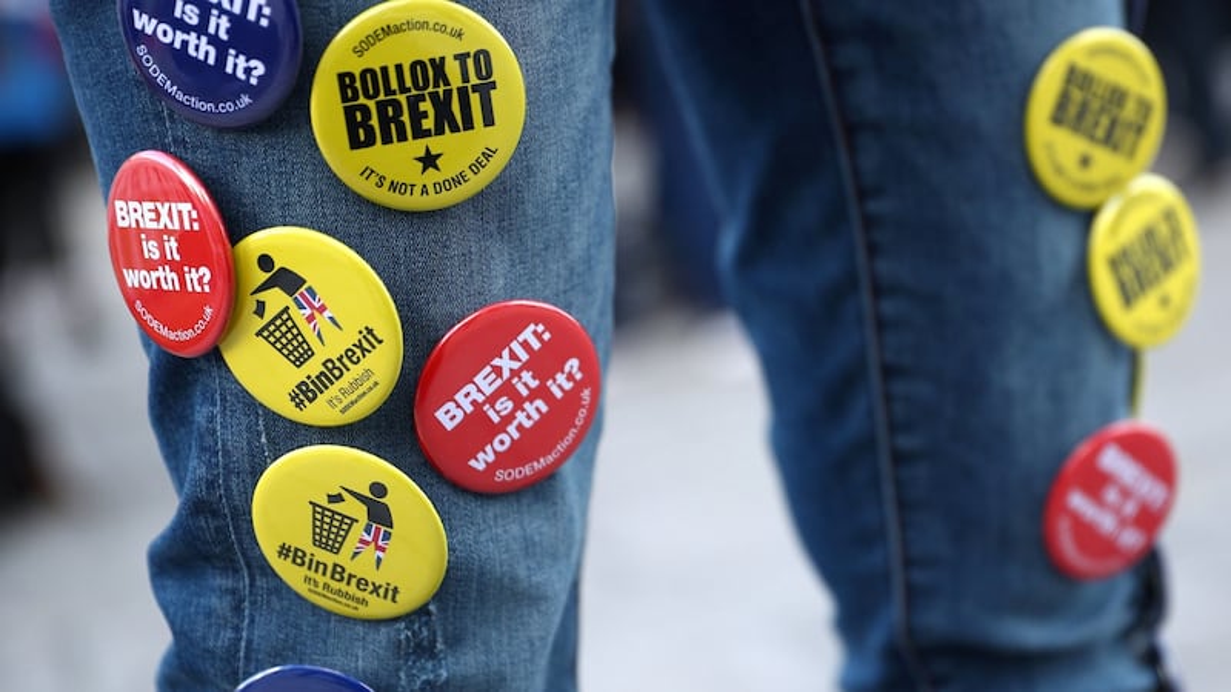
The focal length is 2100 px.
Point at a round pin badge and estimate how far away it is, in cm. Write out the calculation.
Position in the image: (170, 252)
Edges: (143, 151), (197, 354)
Apparent size = √((197 − 143)² + (354 − 151)²) = 210 px
Actual size ≈ 5.7 cm
Distance from the camera = focal length × actual size / apparent size = 2100 × 5.7 / 210 = 57.0 cm
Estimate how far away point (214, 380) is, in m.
0.58
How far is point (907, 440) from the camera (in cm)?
73.8
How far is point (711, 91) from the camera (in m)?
0.73
